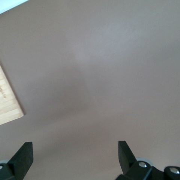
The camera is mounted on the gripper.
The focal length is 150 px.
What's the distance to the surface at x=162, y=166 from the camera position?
roughly 58.8 cm
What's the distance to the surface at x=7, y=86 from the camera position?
roughly 49.7 cm
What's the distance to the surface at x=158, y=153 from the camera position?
roughly 57.5 cm
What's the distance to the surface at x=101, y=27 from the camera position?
roughly 47.6 cm
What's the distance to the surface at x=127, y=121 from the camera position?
roughly 54.6 cm
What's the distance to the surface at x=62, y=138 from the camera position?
roughly 55.7 cm
